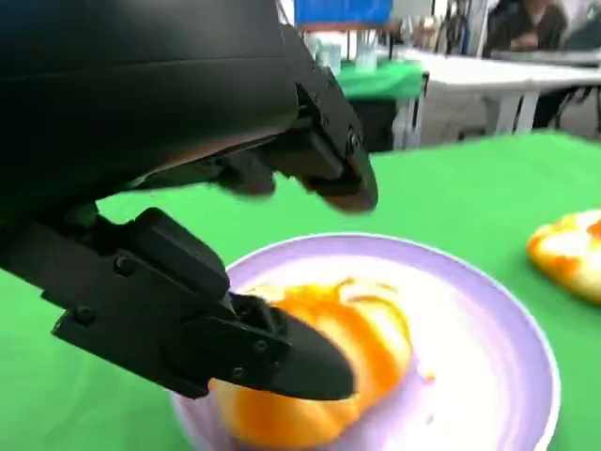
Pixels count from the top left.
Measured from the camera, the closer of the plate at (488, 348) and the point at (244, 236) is the plate at (488, 348).
